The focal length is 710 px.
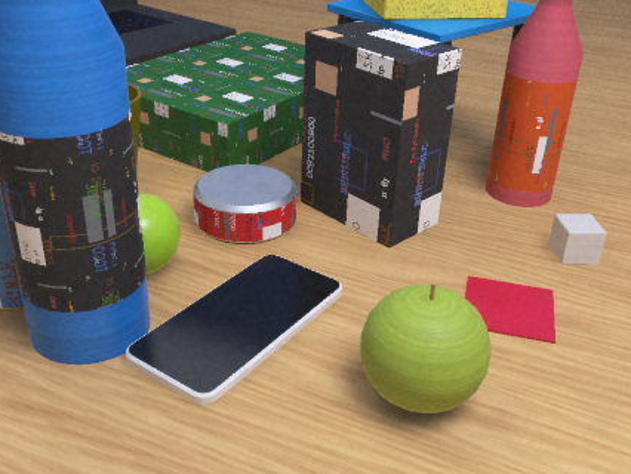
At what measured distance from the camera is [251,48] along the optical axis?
851mm

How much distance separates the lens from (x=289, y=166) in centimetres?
70.0

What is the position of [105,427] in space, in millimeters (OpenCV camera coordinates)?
(-116, 105, 398)

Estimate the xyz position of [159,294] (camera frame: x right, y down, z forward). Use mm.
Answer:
(-111, 40, 508)

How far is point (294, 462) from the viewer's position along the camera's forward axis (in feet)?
1.248

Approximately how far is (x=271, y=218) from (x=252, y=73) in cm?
26.5

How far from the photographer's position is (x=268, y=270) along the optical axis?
52.4 centimetres

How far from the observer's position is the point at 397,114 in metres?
0.518

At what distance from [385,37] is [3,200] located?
0.306 metres

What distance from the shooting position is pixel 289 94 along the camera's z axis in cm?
71.5

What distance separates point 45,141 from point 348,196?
277mm

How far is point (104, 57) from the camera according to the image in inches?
14.34

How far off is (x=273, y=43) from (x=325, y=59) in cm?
33.9

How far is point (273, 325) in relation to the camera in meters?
0.468

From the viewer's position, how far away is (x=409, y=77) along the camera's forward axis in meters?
0.502

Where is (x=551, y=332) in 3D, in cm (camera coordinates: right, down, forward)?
(16.0, 6.5, 48.2)
